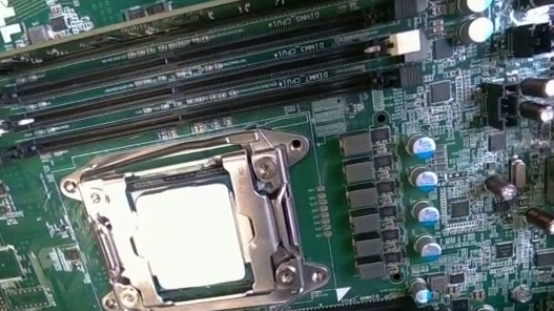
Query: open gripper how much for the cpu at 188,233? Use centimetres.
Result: Around 4.3 cm, I'd say.
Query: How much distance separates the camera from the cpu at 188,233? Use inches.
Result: It's roughly 6.5 in from the lens.
